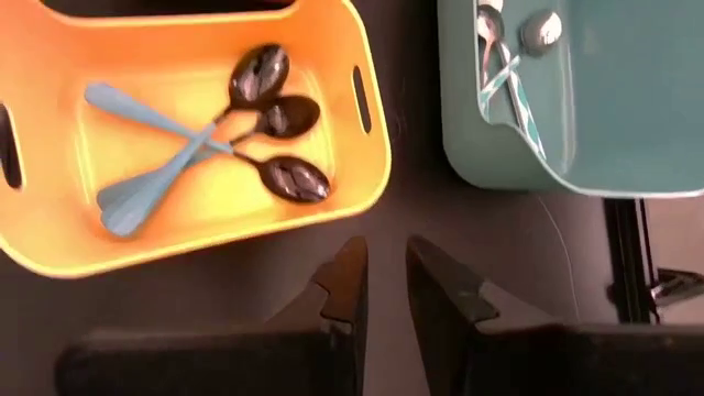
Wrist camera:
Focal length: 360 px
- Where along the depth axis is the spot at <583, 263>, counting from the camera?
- 37.0 cm.
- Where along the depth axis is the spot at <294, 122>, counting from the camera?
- 27.7 cm.
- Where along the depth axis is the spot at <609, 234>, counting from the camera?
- 38.4 cm.
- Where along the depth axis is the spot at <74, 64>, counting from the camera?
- 22.5 cm.
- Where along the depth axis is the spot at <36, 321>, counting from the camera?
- 23.0 cm.
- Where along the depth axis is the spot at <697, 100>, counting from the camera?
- 27.0 cm.
